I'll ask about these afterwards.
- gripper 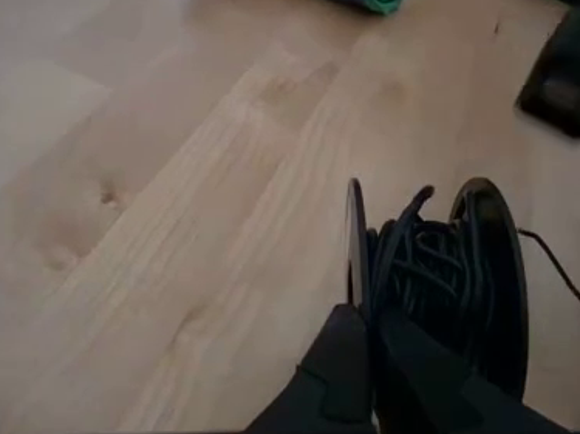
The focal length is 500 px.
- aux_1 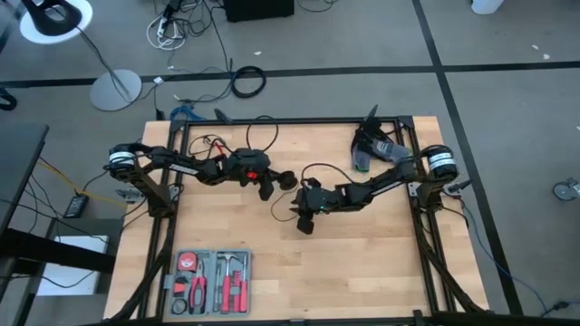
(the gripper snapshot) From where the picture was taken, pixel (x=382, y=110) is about 29.2 centimeters away.
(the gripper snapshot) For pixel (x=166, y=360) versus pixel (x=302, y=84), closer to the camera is pixel (x=166, y=360).
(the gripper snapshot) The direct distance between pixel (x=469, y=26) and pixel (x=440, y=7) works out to 2.9 centimeters.
